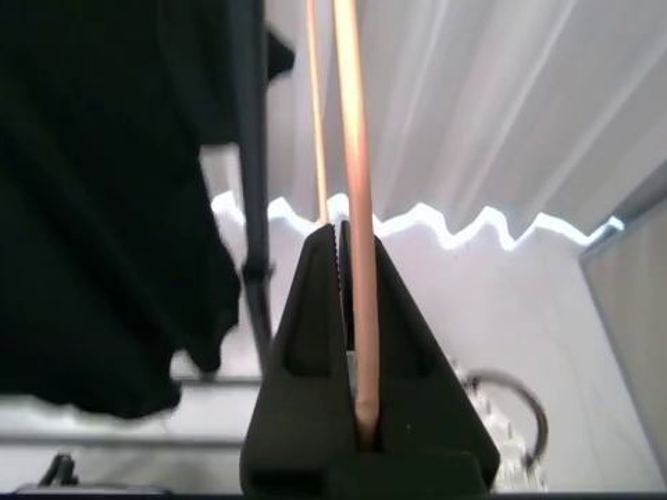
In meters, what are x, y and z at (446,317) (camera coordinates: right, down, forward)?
(0.299, 0.179, 1.220)

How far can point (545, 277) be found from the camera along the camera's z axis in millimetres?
1328

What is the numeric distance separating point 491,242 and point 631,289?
36.3 cm

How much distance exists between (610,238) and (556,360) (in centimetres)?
37.9

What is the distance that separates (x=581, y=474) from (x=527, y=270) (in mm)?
532

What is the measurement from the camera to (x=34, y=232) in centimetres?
35.7

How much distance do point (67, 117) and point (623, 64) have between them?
0.972 metres

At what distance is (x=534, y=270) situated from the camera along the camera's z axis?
1.334 m

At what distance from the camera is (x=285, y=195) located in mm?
1254

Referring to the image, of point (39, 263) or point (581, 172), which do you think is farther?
point (581, 172)

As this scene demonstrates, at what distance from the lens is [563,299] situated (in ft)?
4.246

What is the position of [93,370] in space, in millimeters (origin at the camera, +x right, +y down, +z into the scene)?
(-275, 138, 494)

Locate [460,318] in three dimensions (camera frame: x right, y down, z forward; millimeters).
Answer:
(337, 183, 1223)

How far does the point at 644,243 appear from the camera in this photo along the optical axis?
117.9 cm

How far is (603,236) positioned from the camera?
52.44 inches

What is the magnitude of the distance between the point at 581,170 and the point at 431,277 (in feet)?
1.504

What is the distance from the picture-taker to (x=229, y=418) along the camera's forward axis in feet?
3.316

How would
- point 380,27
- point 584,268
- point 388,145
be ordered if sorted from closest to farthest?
point 380,27 → point 388,145 → point 584,268

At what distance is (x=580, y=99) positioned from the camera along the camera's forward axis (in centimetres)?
96.5

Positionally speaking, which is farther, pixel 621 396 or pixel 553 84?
pixel 621 396

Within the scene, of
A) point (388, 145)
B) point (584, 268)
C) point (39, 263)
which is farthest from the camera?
point (584, 268)

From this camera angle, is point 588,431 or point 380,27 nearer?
point 380,27

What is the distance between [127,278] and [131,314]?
7.2 centimetres
